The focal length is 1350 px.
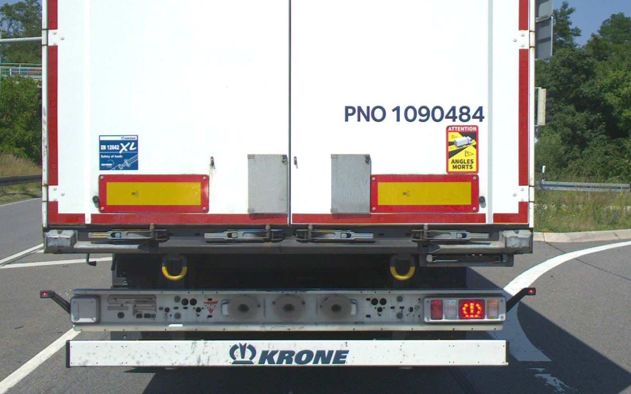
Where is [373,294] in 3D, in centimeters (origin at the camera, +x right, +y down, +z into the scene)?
(41, 69, 964)

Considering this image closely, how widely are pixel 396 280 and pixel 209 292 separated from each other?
4.70 feet

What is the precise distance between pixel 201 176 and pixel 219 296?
2.25 metres

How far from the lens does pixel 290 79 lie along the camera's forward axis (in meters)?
7.36

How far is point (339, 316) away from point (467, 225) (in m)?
0.87

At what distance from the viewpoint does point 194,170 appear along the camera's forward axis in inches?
290

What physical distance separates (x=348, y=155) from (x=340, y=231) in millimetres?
541

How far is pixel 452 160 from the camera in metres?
7.39

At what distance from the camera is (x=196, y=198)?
6.94m

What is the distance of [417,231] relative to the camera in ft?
22.9

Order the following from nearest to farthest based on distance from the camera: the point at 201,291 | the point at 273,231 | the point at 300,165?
the point at 273,231
the point at 300,165
the point at 201,291

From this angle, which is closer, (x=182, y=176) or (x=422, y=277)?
(x=182, y=176)

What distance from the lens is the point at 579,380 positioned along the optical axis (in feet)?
31.0

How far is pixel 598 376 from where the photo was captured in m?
9.61

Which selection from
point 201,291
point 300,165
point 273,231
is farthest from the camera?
point 201,291

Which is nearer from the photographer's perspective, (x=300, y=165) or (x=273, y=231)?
(x=273, y=231)

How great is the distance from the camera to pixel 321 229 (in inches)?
274

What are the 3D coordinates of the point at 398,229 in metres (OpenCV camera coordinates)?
(0.43, 0.17, 6.96)

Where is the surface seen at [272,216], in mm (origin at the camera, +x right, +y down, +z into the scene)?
(-232, 107, 7272)

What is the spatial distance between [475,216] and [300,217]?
0.97m

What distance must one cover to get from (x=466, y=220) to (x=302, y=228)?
862 millimetres

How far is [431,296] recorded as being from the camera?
9408 millimetres
